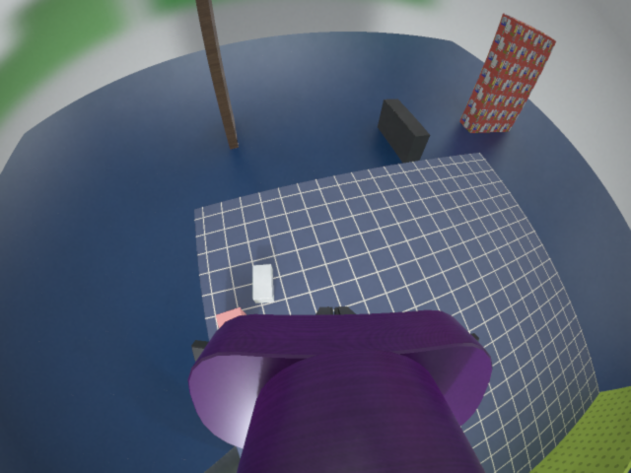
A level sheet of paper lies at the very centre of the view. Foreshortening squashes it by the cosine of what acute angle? 30°.
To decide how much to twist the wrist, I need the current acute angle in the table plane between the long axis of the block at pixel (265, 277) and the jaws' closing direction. 84°.
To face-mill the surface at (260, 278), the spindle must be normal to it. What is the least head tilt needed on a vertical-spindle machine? 0°.
